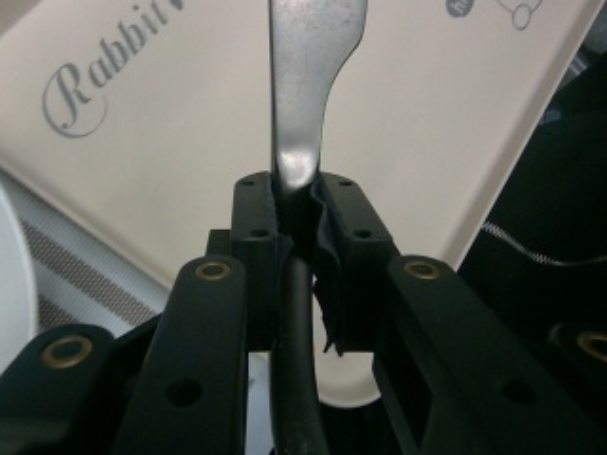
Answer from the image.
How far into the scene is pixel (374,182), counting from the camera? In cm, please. roughly 25 cm
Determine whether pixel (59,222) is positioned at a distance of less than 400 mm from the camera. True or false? true
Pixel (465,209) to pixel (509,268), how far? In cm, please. roughly 5 cm
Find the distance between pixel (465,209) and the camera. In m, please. roughly 0.27 m
